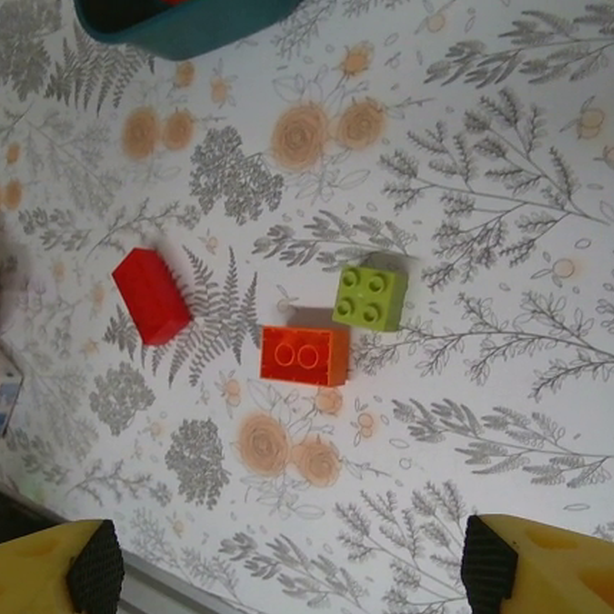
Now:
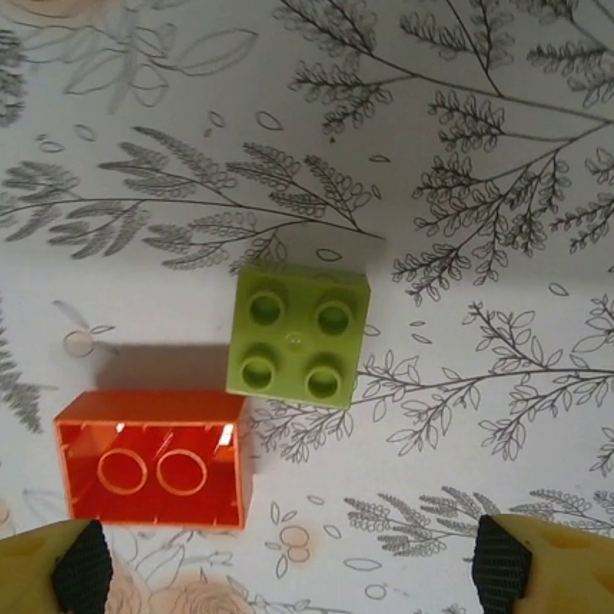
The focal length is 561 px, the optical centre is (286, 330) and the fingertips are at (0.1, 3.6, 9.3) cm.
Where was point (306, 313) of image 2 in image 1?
[365, 282]
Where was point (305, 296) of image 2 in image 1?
[366, 275]
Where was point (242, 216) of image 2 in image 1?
[356, 248]
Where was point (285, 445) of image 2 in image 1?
[365, 365]
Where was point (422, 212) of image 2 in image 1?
[436, 246]
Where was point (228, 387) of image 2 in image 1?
[332, 317]
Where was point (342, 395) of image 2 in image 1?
[380, 324]
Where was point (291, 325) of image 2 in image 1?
[358, 287]
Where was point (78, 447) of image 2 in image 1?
[268, 340]
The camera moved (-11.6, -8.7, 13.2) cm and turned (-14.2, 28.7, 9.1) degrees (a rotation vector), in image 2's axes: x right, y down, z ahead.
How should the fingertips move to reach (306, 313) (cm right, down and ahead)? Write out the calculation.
Same point in image 1: (365, 282)
Lens distortion: small
Without the rotation = (365, 282) rotated by (14.2, -28.7, -9.1) degrees = (47, 136)
Disparity in x = 47 - 306 = -259 px
Pixels from centre = 47 - 286 = -239 px
Depth = (focal length × move right - pixels from centre × move ahead) / disparity = (561 × (-11.6) - (-239) × 13.2) / (-259) = (-6507.6 - (-3154.8)) / (-259) = -3352.8 / (-259) = 12.9 cm
Right of the camera = (x - centre x) × depth / focal length = (306 - 286) × 12.9 / 561 = 0.5 cm
Down from the camera = (y - centre y) × depth / focal length = (313 - 330) × 12.9 / 561 = -0.4 cm
From the fingertips = (right, down, depth) - fingertips = (0.5, -0.4, 12.9) - (0.1, 3.6, 9.3) = (0.4, -4.0, 3.6) cm
Between the fingers? no
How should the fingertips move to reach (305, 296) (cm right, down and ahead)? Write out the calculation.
Same point in image 1: (366, 275)
Lens distortion: small
Without the rotation = (366, 275) rotated by (14.2, -28.7, -9.1) degrees = (47, 128)
Disparity in x = 47 - 305 = -258 px
Pixels from centre = 47 - 286 = -239 px
Depth = (focal length × move right - pixels from centre × move ahead) / disparity = (561 × (-11.6) - (-239) × 13.2) / (-258) = (-6507.6 - (-3154.8)) / (-258) = -3352.8 / (-258) = 13.0 cm
Right of the camera = (x - centre x) × depth / focal length = (305 - 286) × 13.0 / 561 = 0.4 cm
Down from the camera = (y - centre y) × depth / focal length = (296 - 330) × 13.0 / 561 = -0.8 cm
From the fingertips = (right, down, depth) - fingertips = (0.4, -0.8, 13.0) - (0.1, 3.6, 9.3) = (0.3, -4.4, 3.7) cm
Between the fingers? no
